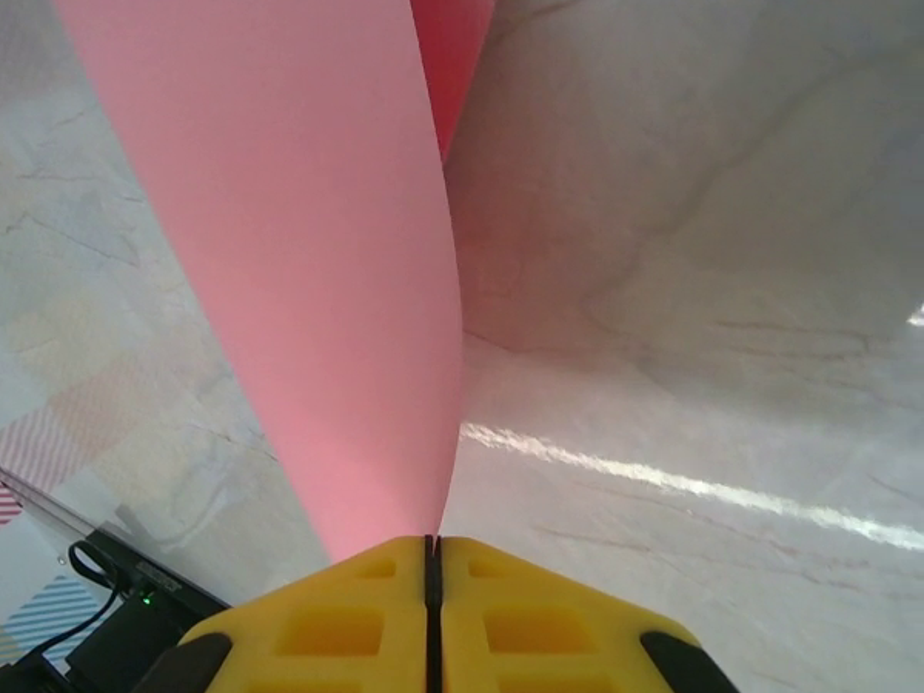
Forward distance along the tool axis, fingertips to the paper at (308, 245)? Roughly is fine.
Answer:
Roughly 0.05m.
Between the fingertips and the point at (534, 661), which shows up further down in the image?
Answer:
The point at (534, 661).
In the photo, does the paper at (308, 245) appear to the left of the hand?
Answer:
Yes.
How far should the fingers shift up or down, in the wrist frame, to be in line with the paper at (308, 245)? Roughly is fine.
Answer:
Up by 0.04m.
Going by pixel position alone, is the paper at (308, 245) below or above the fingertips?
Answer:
Above.
